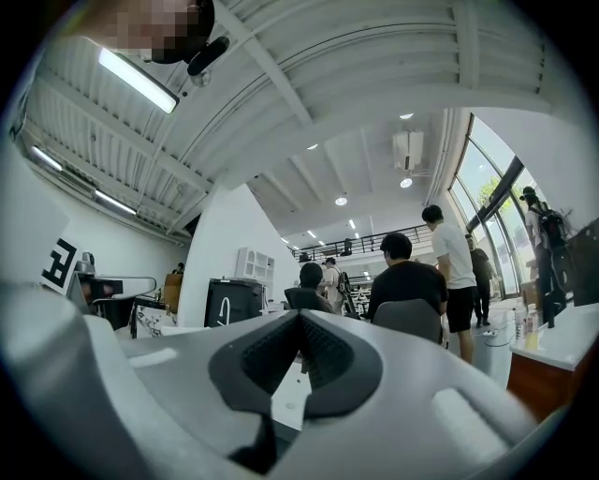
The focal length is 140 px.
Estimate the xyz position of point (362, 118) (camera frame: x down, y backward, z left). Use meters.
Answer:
(-1.117, -0.995, -0.577)

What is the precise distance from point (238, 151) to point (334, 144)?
390.2 cm

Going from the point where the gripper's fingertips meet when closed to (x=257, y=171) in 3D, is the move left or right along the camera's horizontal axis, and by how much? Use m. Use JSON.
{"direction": "left", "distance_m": 0.518}

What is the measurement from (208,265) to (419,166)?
6732mm

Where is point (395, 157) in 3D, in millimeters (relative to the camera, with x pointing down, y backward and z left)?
(-2809, -3832, -3235)

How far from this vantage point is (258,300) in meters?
1.520

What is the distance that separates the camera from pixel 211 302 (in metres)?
1.355

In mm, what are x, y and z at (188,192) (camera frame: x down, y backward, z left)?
(-894, -2184, 2113)

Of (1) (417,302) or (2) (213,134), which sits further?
(2) (213,134)

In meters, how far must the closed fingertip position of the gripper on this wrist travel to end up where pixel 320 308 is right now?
1.096

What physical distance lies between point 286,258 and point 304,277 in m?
3.332

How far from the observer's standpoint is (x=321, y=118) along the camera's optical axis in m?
1.127

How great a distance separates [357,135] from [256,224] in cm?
423.0

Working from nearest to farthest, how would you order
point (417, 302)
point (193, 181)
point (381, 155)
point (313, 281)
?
1. point (417, 302)
2. point (313, 281)
3. point (193, 181)
4. point (381, 155)

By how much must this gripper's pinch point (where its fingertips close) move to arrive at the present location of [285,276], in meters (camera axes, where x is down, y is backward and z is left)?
(1.063, -4.124, 0.429)

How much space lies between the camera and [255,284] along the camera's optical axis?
59.63 inches

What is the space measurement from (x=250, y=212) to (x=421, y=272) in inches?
138.69

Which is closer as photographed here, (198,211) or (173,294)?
(173,294)

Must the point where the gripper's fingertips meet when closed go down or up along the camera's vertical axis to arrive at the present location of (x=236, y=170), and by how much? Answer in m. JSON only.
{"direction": "up", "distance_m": 1.013}

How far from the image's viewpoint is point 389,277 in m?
0.796

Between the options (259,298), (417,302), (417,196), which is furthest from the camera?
(417,196)

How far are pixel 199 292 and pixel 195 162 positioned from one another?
71.43 inches

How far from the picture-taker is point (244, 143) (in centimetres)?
148.7

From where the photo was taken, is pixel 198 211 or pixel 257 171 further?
pixel 198 211

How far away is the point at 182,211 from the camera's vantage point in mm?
2613

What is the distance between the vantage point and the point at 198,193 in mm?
2133

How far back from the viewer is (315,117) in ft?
3.833
